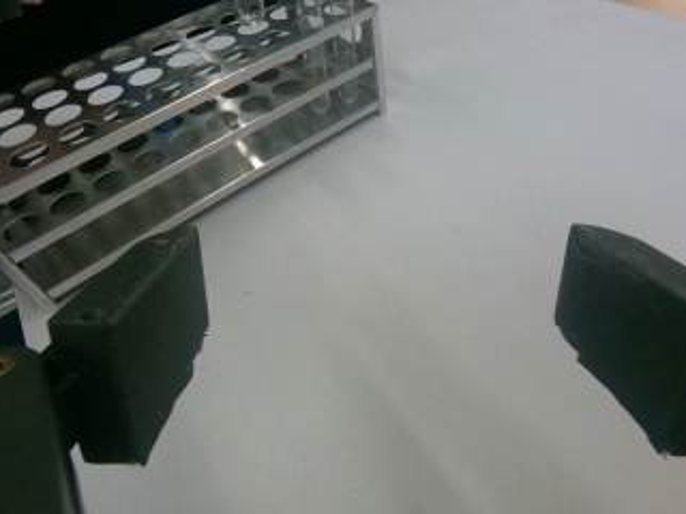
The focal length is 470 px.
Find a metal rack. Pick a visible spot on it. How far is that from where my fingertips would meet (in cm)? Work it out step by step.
Where the fingertips would meet: pixel (385, 284), depth ≈ 11.2 cm
Metal rack: pixel (37, 204), depth ≈ 23.2 cm
Ahead = object depth - fingertip depth = 23.2 - 11.2 = 12.0 cm
Right of the fingertips ≈ -16.5 cm
Down from the fingertips ≈ -3.3 cm
Distance = √(ahead² + right² + down²) = √(12.0² + (-16.5)² + (-3.3)²) = 20.7 cm
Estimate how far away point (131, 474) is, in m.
0.18
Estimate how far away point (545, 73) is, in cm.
33.2
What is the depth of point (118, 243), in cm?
25.3
